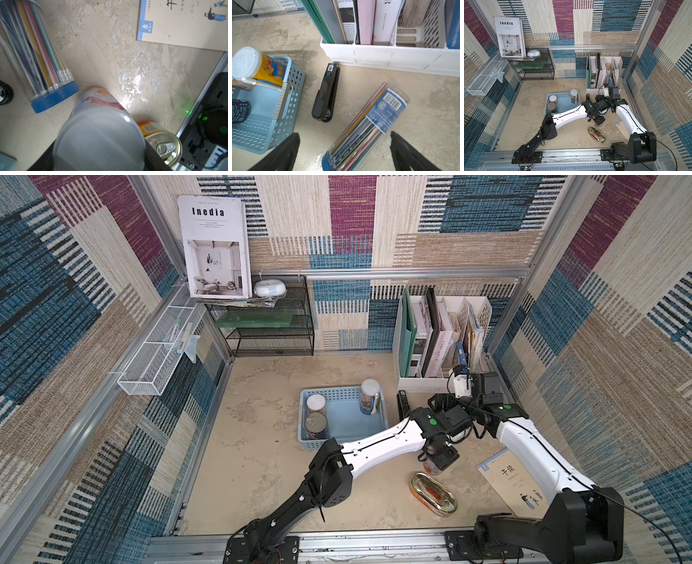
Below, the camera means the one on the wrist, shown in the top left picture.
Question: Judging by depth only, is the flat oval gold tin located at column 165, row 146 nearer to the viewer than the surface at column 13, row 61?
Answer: No

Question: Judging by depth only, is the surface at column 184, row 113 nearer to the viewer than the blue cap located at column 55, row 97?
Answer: No

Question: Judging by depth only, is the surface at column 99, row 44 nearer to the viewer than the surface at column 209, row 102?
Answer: Yes

